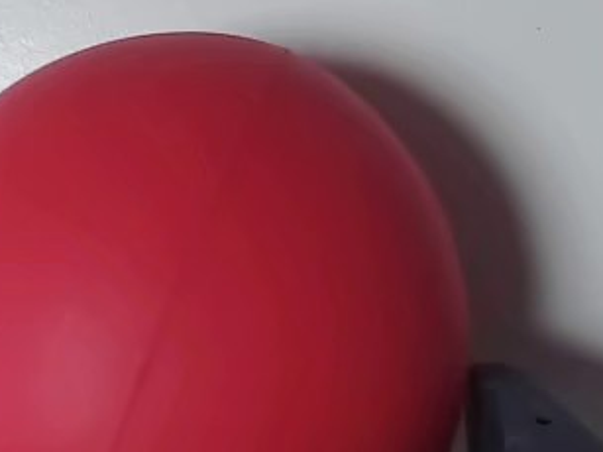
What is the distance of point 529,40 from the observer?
0.416 ft

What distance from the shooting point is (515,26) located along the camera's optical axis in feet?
0.42

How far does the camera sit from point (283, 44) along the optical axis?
0.13 m

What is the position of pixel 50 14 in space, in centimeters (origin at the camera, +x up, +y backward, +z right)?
(2.7, -13.2, -3.3)

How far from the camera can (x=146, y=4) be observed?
0.432 feet

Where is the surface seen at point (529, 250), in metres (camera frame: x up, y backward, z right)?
(-0.003, -0.127, 0.027)

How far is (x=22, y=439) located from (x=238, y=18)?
61mm

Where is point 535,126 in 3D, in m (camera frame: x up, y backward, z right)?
(0.012, -0.127, 0.028)

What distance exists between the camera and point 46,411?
0.300 feet

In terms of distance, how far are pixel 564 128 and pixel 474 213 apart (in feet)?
0.05

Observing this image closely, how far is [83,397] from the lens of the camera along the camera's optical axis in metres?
0.09

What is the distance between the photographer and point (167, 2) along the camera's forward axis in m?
0.13

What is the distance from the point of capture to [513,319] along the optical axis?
0.13m

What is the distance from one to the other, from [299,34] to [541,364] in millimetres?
50

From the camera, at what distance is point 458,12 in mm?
127
